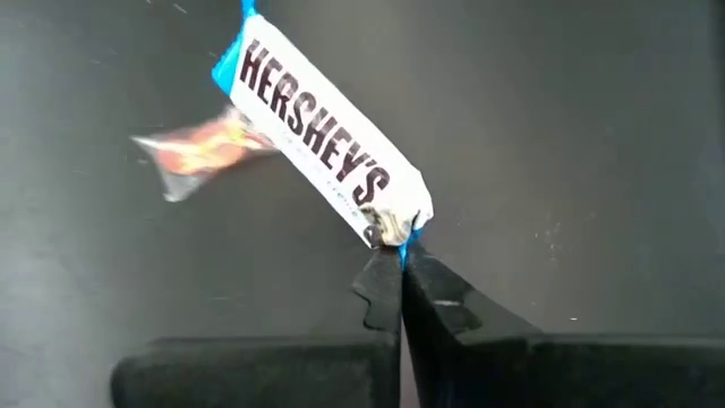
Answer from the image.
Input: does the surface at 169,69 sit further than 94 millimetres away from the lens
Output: Yes
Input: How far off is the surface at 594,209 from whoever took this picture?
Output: About 194 millimetres
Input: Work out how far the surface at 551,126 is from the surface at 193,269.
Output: About 203 millimetres
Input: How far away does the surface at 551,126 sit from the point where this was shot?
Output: About 190 millimetres
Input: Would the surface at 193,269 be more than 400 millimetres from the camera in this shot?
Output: No
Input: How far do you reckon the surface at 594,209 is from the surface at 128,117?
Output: About 249 millimetres
